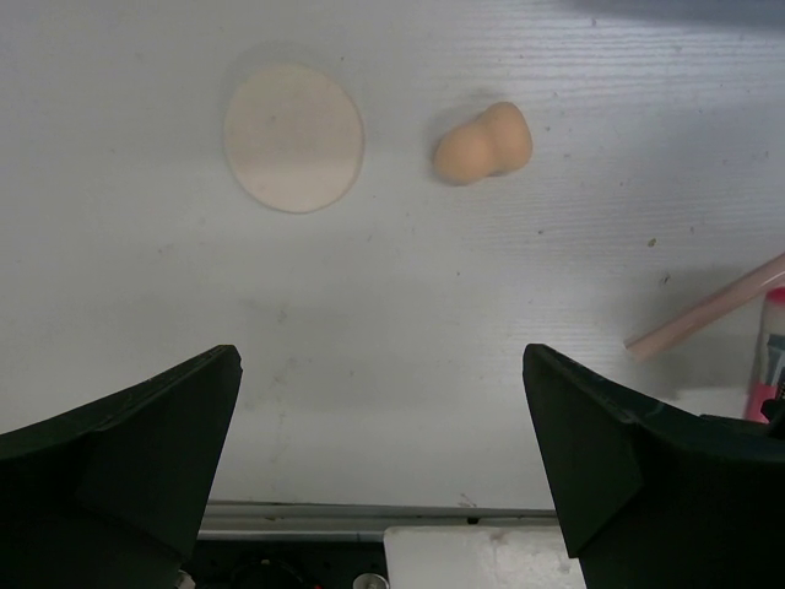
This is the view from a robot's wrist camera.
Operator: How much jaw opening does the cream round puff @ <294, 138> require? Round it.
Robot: That'd be about 0.09 m.
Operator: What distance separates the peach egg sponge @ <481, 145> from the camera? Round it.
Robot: 0.26 m from the camera.
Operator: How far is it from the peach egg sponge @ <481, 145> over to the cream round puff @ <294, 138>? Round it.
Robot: Roughly 0.11 m.
